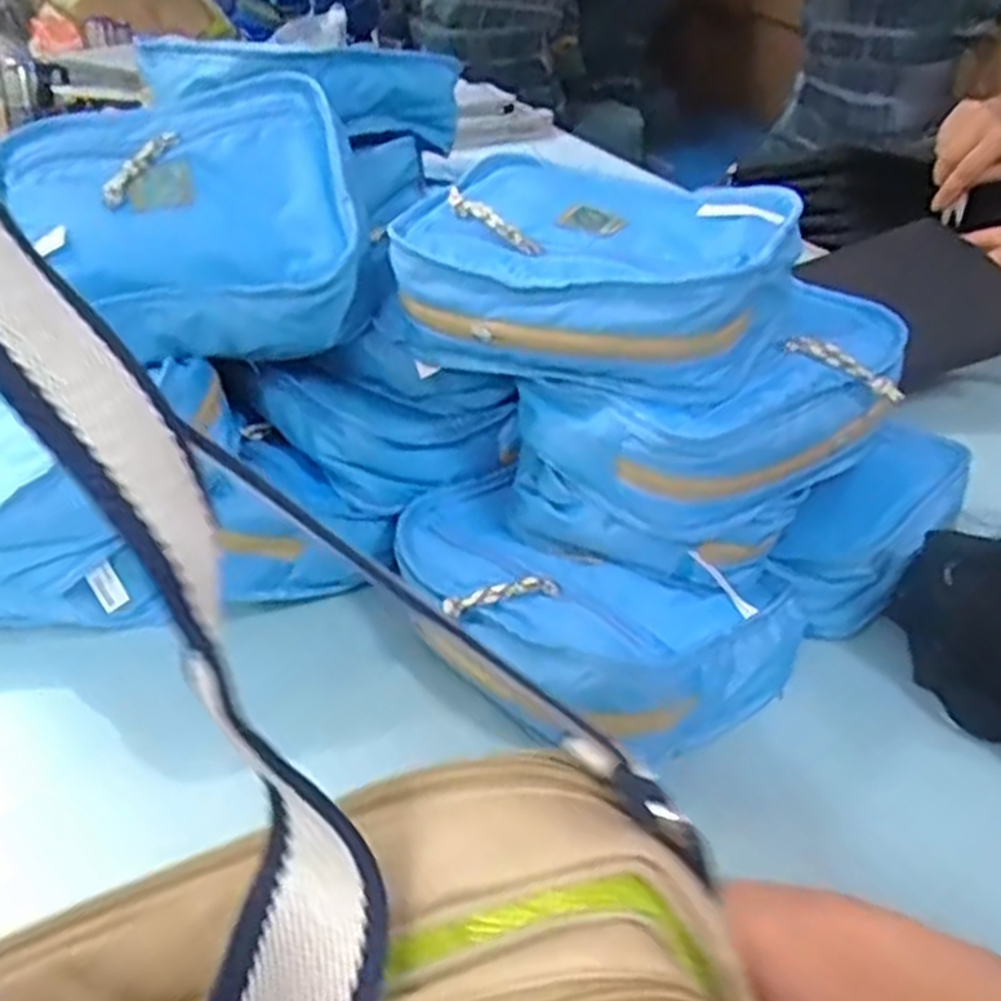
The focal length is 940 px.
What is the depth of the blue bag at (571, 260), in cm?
56.5
